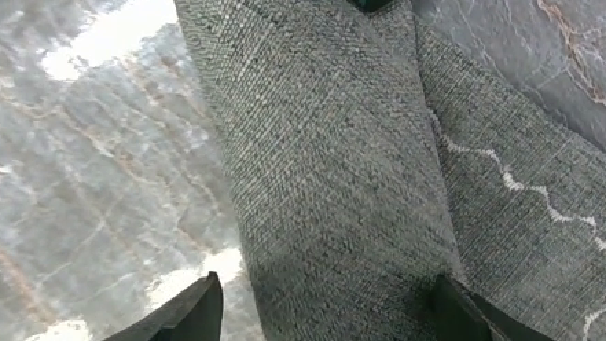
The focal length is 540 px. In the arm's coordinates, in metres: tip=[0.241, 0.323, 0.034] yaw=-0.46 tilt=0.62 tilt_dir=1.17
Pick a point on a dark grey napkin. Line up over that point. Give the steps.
Dark grey napkin: at (322, 187)
Going straight down, the gripper lands at: (327, 290)
Error right in the image ≈ -0.001 m
Error up in the image ≈ 0.029 m
Image right, in the arm's axes = (cos(yaw), sin(yaw)) = (cos(-0.46), sin(-0.46)) = (0.896, -0.444)
Image up, in the arm's axes = (-sin(yaw), cos(yaw)) = (0.444, 0.896)
Move = error right × image right + error up × image up = -0.001 × (0.896, -0.444) + 0.029 × (0.444, 0.896) = (0.012, 0.026) m
Goal = tip + move = (0.241, 0.323) + (0.012, 0.026) = (0.253, 0.349) m
Distance to move = √(0.012² + 0.026²) = 0.029 m
Lined up already (within 0.02 m)? 0.029 ≥ 0.02, so no
